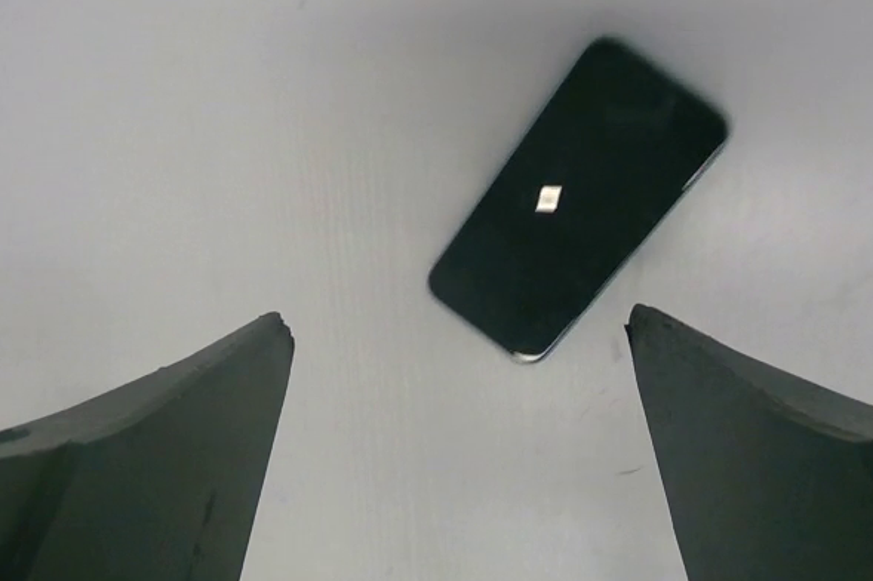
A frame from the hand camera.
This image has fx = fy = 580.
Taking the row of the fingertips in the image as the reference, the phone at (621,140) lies above it.
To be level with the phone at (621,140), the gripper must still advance 111 millimetres.
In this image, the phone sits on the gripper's right.
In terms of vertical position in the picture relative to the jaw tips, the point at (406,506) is further down.
